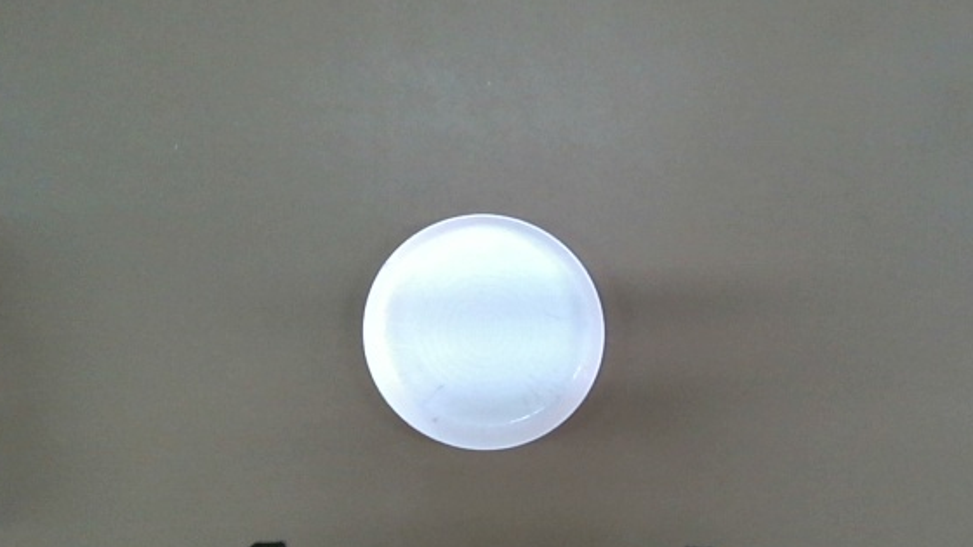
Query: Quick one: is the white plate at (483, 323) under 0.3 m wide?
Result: yes
